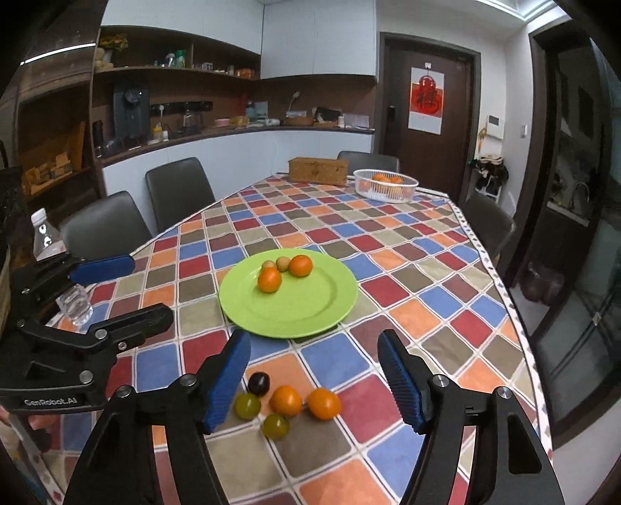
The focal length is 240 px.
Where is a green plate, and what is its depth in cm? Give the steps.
Pixel: (307, 305)
Edge pixels: (219, 293), (357, 293)
Span in pixels = 357 - 219 = 138 px
Physical span ≈ 21.9 cm
Distance = focal length * physical span / span in pixels = 240 * 21.9 / 138 = 38.1 cm
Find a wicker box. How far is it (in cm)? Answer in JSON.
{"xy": [318, 171], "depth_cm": 97.8}
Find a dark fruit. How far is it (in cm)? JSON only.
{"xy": [259, 379], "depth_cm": 23.4}
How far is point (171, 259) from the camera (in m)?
0.477
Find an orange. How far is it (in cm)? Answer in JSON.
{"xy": [285, 402], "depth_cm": 21.4}
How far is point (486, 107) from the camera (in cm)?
140.2
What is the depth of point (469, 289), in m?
0.411
